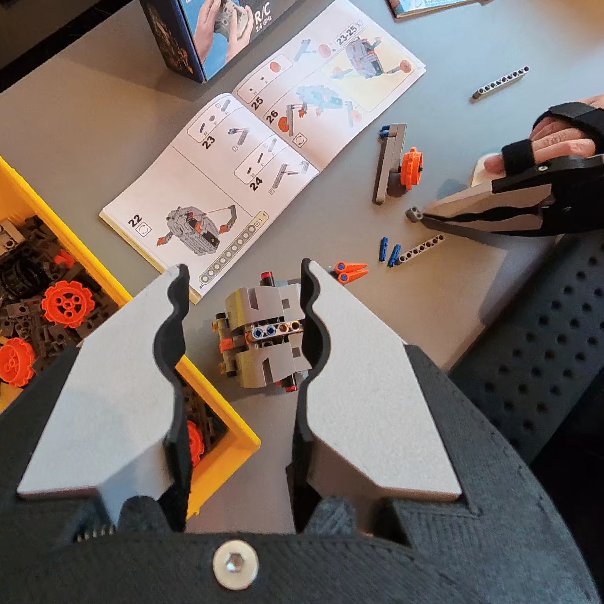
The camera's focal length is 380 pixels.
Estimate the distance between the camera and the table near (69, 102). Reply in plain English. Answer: Roughly 34.3 cm.
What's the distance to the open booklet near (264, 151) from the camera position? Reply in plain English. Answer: It's roughly 36.2 cm from the lens.
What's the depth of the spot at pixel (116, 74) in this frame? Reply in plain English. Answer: Its depth is about 35.9 cm.
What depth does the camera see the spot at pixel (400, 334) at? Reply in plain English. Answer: 38.3 cm from the camera.
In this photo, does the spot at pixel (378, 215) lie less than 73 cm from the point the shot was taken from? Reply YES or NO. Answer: YES
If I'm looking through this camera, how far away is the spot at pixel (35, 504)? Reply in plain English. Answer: 5.6 cm, roughly.
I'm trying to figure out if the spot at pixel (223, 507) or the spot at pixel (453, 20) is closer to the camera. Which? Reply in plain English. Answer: That would be the spot at pixel (223, 507).
